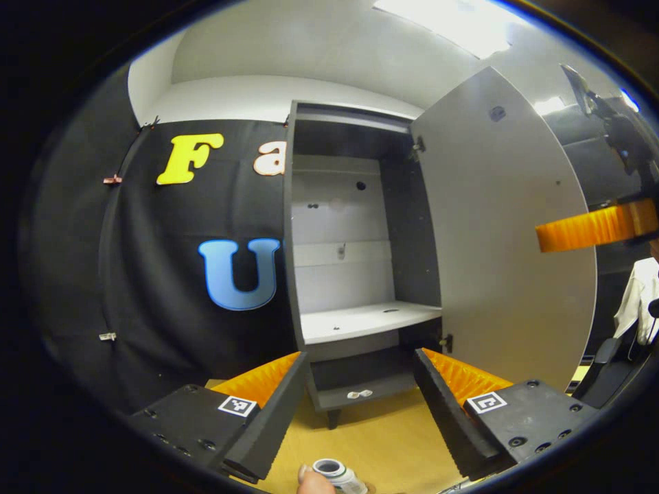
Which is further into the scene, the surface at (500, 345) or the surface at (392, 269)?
The surface at (392, 269)

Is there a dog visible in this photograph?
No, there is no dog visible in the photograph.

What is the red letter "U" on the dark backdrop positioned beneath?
The "U" is blue, and it is beneath the "F" and "a".

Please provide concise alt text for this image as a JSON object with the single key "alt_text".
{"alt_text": "Fisheye view past two black and orange gripper jaws toward an open gray cabinet, beside a black backdrop decorated with colorful letters."}

